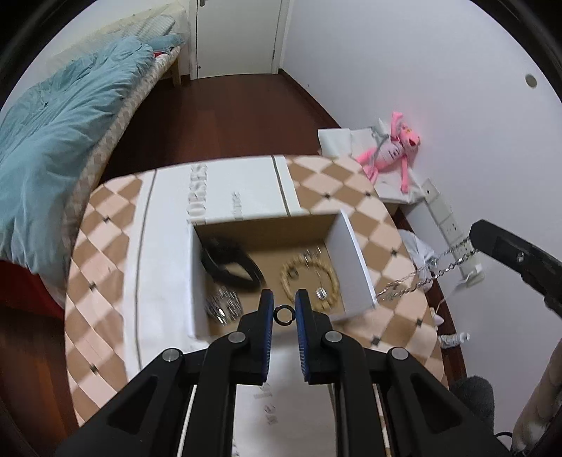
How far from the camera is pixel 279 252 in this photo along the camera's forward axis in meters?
0.29

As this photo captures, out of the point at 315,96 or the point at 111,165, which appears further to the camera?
the point at 315,96

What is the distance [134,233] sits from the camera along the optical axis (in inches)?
10.66

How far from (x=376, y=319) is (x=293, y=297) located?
120mm

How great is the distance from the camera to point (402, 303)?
0.892ft

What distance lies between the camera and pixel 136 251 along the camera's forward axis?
258 mm

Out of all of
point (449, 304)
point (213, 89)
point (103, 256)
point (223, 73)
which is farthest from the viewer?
point (223, 73)

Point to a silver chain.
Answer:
(420, 283)

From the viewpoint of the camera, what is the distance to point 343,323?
25.0 cm

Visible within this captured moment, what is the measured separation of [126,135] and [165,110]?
0.37 m

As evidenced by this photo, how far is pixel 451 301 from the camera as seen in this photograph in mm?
641

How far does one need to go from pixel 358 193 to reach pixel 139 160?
1.15 meters

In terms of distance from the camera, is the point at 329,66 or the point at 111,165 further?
the point at 329,66

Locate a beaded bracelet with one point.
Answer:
(309, 285)

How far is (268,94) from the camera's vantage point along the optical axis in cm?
150.6

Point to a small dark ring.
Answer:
(283, 315)

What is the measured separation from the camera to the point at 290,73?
1.62 m

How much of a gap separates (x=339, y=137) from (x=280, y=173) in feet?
2.18

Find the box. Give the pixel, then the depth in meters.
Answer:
(355, 260), 0.228 meters

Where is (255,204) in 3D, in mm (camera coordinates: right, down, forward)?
(-42, -53, 325)

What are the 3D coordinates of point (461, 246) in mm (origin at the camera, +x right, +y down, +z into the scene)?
(646, 26, 579)

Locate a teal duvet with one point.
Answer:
[60, 134]

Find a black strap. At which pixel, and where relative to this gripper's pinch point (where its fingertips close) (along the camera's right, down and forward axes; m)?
(232,262), offset (-0.064, -0.005, 0.139)
